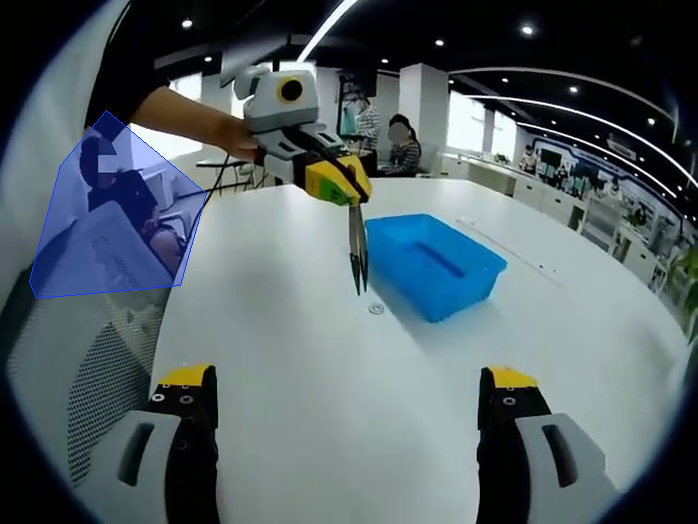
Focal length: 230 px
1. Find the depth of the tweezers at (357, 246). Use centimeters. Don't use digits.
twenty centimetres
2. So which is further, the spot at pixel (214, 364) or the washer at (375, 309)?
the washer at (375, 309)
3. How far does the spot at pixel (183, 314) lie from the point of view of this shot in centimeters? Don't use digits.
twenty-one centimetres
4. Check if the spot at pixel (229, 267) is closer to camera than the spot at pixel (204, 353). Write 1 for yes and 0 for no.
0
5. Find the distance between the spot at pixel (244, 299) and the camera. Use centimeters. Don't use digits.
twenty-five centimetres
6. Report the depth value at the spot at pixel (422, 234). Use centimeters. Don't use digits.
thirty-six centimetres
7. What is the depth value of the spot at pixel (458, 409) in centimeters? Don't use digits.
fourteen centimetres
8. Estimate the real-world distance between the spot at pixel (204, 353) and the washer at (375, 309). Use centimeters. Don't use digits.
eighteen centimetres
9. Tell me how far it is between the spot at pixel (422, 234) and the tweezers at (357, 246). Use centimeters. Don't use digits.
twenty centimetres
